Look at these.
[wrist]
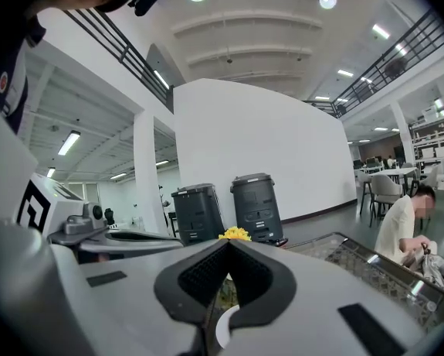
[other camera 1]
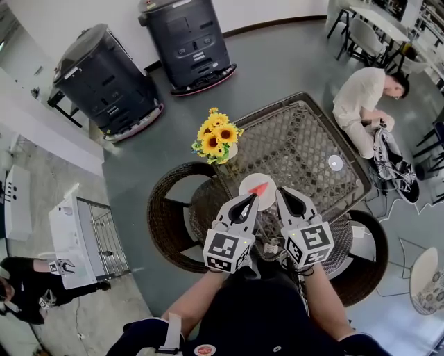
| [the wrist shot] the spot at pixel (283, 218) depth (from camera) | 6.5 feet |
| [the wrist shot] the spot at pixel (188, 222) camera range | 4.7 feet |
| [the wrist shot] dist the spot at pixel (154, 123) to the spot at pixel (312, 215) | 11.2 feet |
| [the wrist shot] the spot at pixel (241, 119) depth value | 7.0 feet |
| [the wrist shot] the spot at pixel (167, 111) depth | 6.8 feet |
